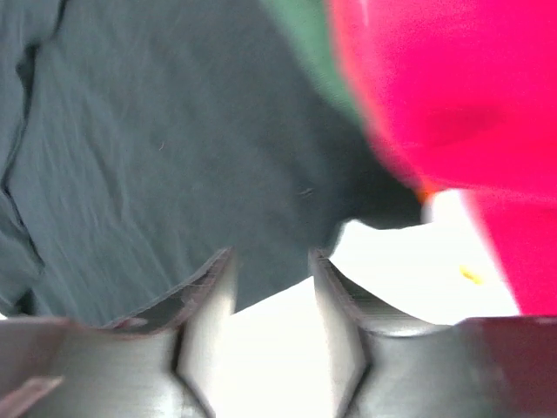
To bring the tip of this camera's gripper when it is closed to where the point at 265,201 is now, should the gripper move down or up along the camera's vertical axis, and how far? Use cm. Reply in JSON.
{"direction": "up", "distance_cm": 2.5}

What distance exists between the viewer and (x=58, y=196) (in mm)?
339

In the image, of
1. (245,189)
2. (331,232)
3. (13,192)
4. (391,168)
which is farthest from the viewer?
(13,192)

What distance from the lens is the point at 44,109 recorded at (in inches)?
12.13

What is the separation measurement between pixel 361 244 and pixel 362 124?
5.7 centimetres

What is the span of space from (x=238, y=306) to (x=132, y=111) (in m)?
0.151

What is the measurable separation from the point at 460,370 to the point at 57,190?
15.24 inches

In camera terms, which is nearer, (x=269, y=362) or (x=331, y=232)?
(x=331, y=232)

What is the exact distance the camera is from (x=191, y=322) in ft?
0.242

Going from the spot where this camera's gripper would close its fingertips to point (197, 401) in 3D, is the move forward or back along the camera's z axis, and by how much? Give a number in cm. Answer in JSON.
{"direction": "back", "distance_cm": 7.5}

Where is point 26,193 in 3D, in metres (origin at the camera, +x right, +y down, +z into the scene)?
(-0.290, -0.019, 0.390)

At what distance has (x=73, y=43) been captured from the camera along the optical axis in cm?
25.4

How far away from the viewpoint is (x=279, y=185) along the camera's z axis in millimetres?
179

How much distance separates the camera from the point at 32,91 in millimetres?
312

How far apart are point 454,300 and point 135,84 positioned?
22.5cm

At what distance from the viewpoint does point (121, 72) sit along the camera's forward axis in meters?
0.230

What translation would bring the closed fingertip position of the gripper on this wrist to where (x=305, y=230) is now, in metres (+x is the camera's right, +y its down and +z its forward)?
(0.017, -0.010, 0.030)

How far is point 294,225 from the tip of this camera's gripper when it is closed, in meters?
0.037

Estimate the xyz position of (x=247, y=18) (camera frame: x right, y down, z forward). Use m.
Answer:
(-0.014, -0.092, 0.162)

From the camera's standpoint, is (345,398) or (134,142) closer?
(345,398)

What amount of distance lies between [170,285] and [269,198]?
131 millimetres

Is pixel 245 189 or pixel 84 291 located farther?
pixel 84 291

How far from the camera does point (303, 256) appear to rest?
185 mm

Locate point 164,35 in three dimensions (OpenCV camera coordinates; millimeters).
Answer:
(-66, -102, 198)

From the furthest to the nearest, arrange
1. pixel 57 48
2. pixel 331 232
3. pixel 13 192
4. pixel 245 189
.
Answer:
1. pixel 13 192
2. pixel 57 48
3. pixel 245 189
4. pixel 331 232

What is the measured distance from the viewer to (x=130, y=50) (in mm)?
219

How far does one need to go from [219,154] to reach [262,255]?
0.210ft
